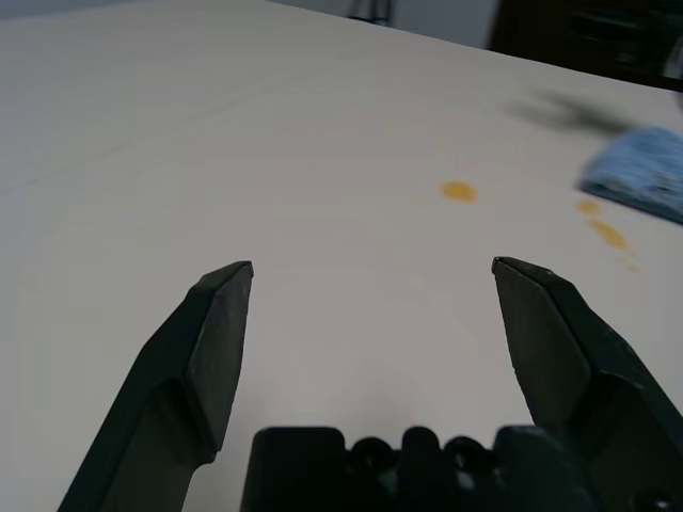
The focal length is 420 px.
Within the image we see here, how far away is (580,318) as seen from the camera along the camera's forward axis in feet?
0.305

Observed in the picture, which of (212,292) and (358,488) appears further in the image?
(212,292)

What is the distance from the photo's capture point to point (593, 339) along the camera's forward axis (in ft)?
0.287

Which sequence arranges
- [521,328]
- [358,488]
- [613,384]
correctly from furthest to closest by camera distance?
[521,328] > [613,384] > [358,488]

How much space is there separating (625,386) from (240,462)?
0.178m

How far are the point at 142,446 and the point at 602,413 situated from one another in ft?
0.279

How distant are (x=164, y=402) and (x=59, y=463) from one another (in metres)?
0.169

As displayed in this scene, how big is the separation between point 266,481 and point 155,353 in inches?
1.34

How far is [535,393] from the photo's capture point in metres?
0.101

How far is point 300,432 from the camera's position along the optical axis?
0.066m

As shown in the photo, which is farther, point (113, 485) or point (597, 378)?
point (597, 378)

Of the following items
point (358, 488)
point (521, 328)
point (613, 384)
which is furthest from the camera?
point (521, 328)

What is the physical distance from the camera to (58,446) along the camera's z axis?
0.199 metres

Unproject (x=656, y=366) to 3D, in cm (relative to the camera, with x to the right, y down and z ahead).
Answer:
(20.2, 6.9, 26.8)

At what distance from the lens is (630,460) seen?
0.245ft

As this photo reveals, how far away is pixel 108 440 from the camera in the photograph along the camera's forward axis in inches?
2.53

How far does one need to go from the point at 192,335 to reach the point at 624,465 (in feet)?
0.274

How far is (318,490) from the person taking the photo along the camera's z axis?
0.058 m

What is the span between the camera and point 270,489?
59mm

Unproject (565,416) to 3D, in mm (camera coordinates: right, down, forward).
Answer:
(46, 33, 86)

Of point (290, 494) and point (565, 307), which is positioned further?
point (565, 307)

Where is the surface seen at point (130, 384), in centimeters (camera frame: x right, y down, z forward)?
(-3.7, 2.2, 7.3)
